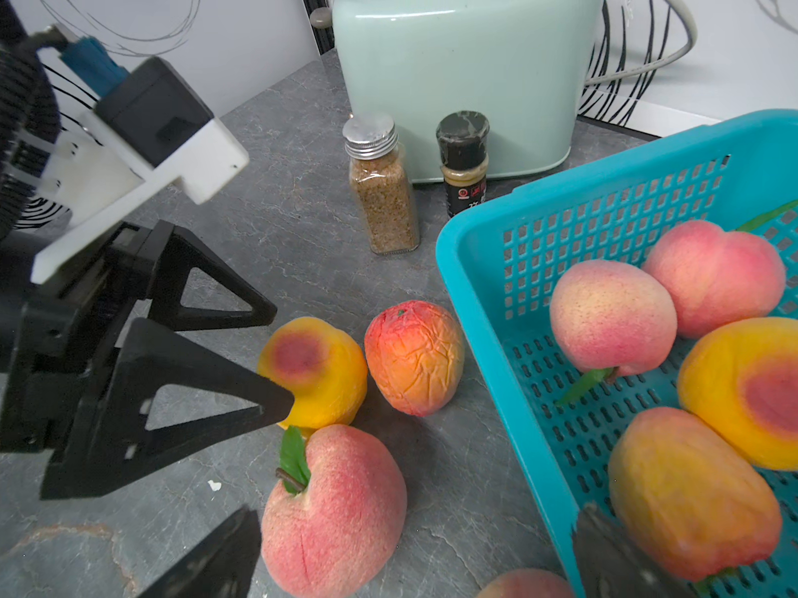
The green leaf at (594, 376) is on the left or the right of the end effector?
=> right
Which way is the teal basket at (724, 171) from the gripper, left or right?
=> right
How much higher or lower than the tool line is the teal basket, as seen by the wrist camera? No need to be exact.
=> 57 millimetres up
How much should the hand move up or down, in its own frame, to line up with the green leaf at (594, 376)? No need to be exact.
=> 48 millimetres down
